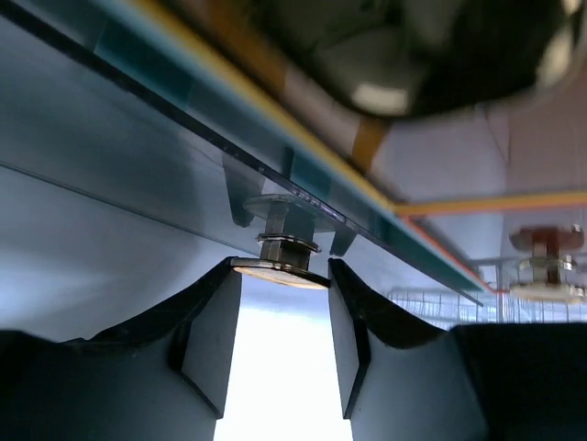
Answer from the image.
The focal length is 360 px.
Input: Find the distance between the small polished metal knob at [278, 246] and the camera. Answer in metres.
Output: about 0.120 meters
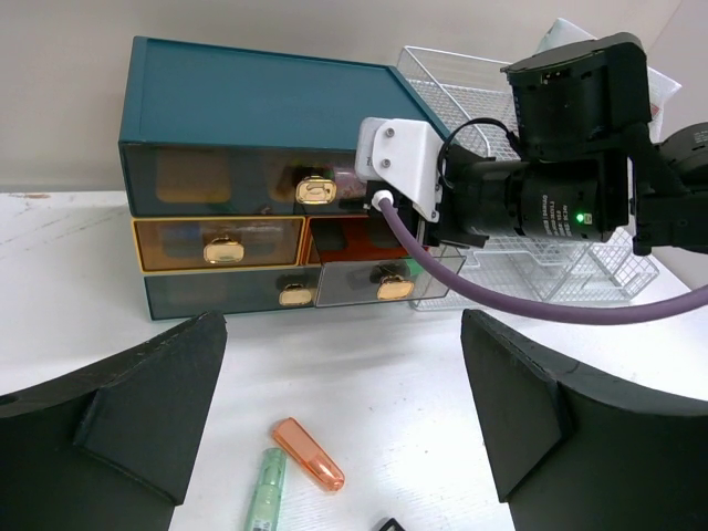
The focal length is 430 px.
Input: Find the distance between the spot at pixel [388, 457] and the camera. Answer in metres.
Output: about 0.442 meters
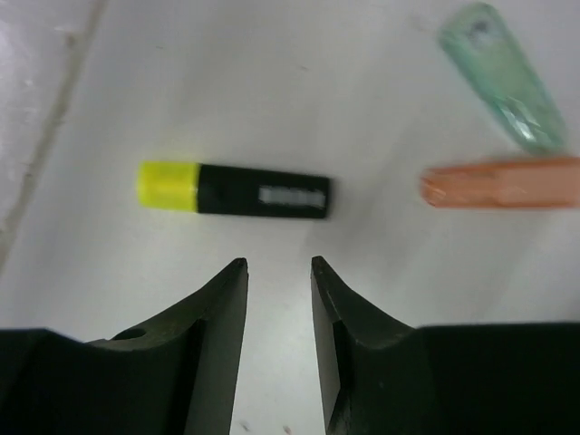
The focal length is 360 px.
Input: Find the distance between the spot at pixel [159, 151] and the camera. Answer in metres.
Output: about 0.201 meters
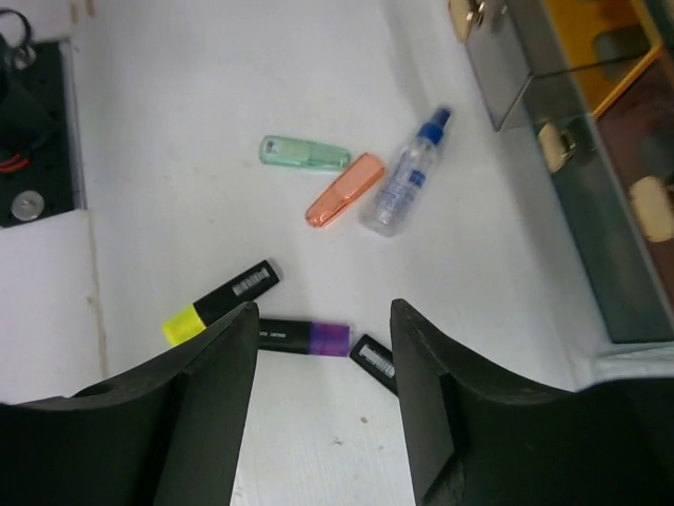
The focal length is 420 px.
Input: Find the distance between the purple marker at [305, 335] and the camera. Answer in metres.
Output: about 0.339 meters
